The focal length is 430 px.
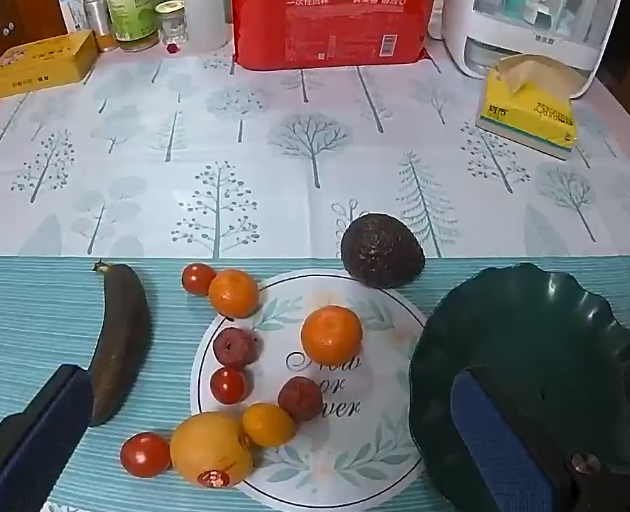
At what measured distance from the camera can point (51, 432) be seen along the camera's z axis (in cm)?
7.9

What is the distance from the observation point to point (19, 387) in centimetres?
28.3

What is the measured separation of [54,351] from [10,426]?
0.283 meters

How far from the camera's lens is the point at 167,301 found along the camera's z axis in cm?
34.4

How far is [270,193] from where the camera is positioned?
42.1 centimetres

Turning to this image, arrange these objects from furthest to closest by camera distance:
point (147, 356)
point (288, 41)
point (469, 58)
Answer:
1. point (469, 58)
2. point (288, 41)
3. point (147, 356)

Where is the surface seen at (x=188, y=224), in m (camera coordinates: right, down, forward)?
(-0.119, -0.030, 0.393)

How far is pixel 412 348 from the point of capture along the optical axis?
33.4 centimetres

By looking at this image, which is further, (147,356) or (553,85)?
(553,85)

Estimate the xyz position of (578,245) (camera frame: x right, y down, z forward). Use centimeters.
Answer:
(29.2, -1.0, 40.8)

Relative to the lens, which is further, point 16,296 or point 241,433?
point 16,296

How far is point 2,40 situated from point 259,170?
1774 mm

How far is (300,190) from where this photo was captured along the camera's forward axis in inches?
16.72

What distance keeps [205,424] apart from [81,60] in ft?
1.893

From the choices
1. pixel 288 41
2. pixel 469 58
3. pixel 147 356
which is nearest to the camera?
pixel 147 356

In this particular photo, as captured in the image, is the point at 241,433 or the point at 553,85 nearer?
the point at 241,433

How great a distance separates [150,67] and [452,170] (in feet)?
1.490

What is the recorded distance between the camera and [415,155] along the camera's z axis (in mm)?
467

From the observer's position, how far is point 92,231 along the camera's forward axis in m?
0.381

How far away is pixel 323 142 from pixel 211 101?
0.162 metres

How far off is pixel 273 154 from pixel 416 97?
225 mm

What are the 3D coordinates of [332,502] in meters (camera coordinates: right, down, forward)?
(0.016, 0.170, 0.261)

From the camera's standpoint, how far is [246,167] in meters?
0.440
